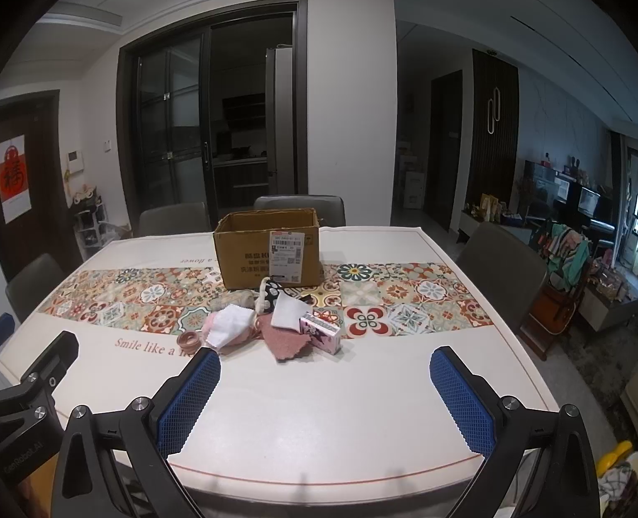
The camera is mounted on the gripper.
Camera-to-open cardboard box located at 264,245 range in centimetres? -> around 54.4 centimetres
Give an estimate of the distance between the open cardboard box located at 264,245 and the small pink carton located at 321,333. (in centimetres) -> around 24.0 centimetres
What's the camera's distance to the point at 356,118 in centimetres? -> around 147.9 centimetres
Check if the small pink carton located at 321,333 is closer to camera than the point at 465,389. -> nope
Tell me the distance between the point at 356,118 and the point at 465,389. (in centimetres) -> around 171.9 centimetres
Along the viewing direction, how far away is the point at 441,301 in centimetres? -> around 54.3 centimetres
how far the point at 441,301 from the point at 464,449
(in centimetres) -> around 36.0 centimetres
